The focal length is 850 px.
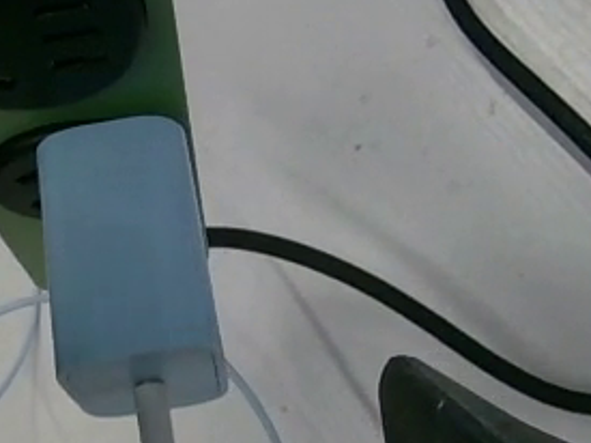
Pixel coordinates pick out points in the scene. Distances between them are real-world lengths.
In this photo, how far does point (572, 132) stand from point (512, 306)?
6.0 cm

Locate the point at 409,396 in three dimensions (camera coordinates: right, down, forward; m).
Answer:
(0.017, 0.027, 0.133)

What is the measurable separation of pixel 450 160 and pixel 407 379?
0.618 feet

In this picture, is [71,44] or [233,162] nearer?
[71,44]

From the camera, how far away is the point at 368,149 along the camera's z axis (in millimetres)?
326

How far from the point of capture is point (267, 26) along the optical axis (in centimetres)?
35.0

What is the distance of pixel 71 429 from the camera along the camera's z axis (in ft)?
1.19

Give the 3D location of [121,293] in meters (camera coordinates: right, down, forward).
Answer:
(-0.028, 0.012, 0.134)

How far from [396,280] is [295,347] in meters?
0.05

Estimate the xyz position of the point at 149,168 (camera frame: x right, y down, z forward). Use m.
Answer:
(-0.025, -0.009, 0.141)

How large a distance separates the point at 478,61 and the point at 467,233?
61 mm

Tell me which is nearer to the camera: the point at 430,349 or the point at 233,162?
the point at 430,349

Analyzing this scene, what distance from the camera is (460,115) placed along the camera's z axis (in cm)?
31.4

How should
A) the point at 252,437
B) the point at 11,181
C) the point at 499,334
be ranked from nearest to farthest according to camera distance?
the point at 11,181
the point at 499,334
the point at 252,437

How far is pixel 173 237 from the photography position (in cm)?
13.7

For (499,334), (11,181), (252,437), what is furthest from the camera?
(252,437)

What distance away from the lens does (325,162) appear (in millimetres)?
332

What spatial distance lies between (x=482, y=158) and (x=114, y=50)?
205 mm

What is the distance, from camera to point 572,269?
292 millimetres

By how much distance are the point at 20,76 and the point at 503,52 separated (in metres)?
0.21

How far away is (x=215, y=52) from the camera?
35.9 centimetres

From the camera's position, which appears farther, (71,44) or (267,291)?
(267,291)

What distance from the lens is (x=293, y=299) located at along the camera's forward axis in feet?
1.08
